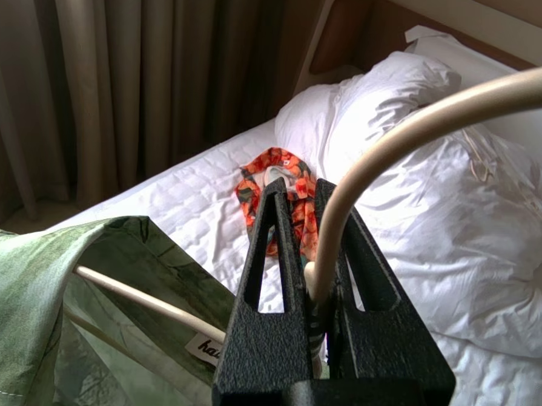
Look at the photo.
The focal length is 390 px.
Tell me the distance from the viewpoint to the surface at (432, 254).
=> 92 cm
From where the camera is, is the surface at (59, 132) the more distant one compared to the surface at (491, 42)?
=> Yes
Which is farther out, the surface at (217, 126) or the surface at (515, 171)?
=> The surface at (217, 126)
what is distance of the surface at (536, 369) to the camera
=> 95 cm
Please determine how far apart the surface at (217, 126) and the surface at (528, 55) are.
=> 144 cm
From this vantage point, how far off is the surface at (528, 55)?
=> 126 cm
The surface at (432, 254) to the surface at (491, 42), how far?
=> 86 cm
